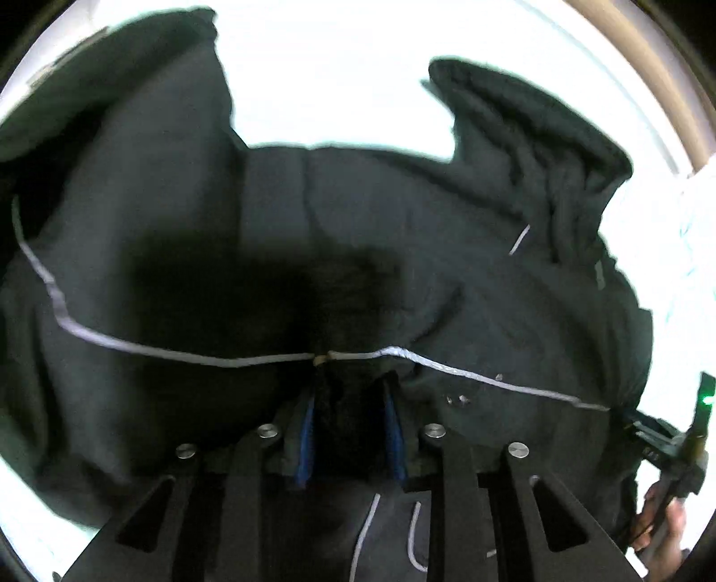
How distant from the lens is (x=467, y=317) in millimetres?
148

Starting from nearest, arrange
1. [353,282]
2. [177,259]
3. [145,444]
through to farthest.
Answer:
[145,444] → [177,259] → [353,282]

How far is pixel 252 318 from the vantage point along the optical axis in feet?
0.369

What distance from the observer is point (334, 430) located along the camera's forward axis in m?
0.110

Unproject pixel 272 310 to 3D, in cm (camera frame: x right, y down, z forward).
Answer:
(-3.6, 0.3, 11.8)

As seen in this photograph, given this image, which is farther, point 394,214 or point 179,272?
point 394,214

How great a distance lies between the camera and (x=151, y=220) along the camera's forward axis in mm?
84

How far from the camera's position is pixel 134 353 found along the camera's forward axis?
0.071 meters

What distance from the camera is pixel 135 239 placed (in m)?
0.078

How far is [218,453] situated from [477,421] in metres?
0.132

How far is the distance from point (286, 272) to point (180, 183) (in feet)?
0.214

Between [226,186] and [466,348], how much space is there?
15.2 centimetres

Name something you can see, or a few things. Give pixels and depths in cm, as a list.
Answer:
- large black jacket (358, 233): 14.3 cm

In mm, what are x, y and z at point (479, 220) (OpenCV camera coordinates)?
(91, -60, 179)

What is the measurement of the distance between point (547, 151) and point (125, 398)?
0.429 meters

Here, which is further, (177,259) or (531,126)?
(531,126)

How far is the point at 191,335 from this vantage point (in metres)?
0.092

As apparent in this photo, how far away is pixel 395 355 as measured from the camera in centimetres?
13.0
